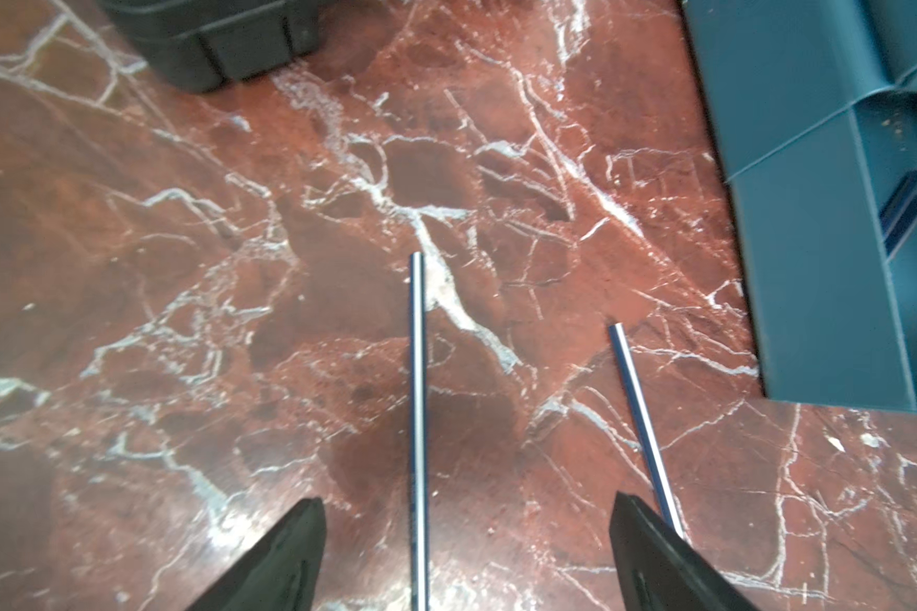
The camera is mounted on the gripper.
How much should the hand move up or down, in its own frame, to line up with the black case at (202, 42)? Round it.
Up 0.11 m.
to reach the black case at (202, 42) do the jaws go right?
No.
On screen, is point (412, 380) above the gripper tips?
Yes.
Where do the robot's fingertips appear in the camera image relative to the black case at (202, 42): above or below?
Below.
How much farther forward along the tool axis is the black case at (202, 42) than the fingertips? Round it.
0.10 m.
